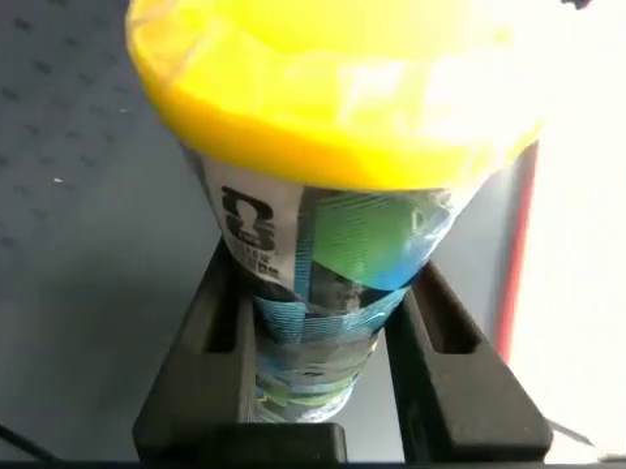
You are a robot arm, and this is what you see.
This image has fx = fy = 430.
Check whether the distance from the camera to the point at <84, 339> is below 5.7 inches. no
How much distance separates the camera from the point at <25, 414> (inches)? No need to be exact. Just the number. 8
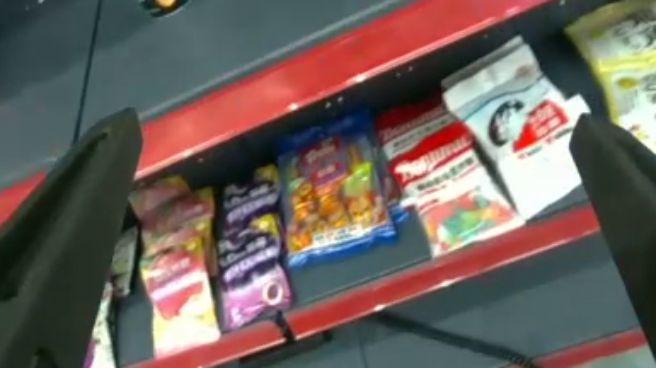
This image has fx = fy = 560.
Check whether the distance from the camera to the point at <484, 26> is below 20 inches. yes
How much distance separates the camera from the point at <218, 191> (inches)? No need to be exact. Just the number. 38
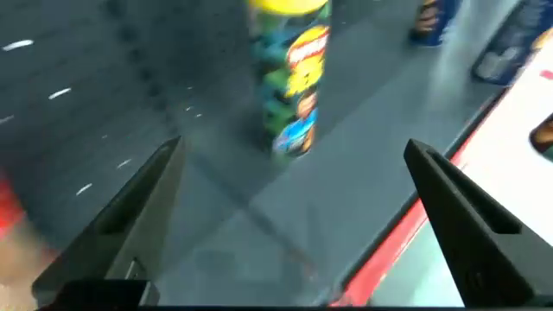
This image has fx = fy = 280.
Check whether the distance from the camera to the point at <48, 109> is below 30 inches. yes
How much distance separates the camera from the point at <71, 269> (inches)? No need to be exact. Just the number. 3
